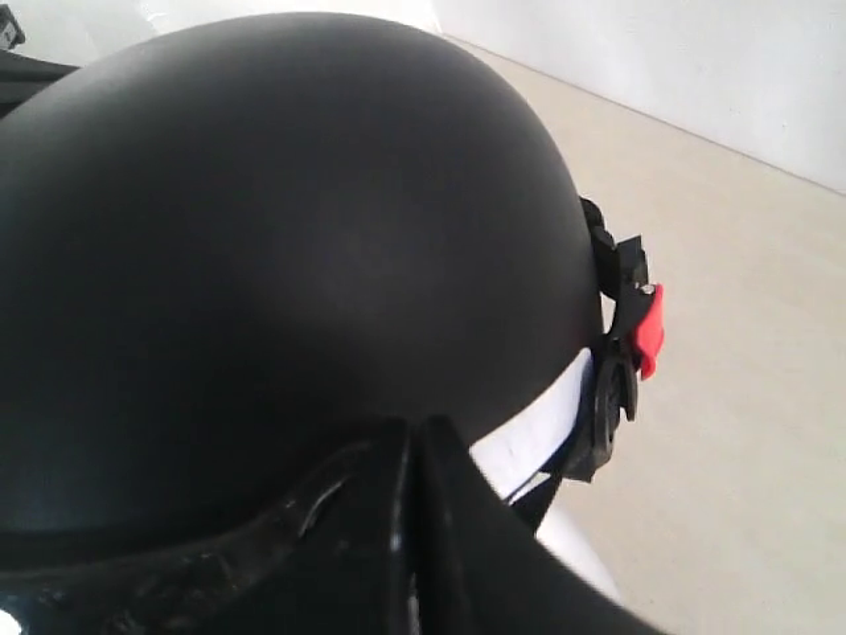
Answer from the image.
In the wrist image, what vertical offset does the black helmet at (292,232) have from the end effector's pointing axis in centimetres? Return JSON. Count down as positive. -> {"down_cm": -4.0}
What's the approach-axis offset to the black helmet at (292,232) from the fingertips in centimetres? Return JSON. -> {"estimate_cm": 1.6}
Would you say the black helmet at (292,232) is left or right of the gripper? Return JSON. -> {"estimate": "left"}
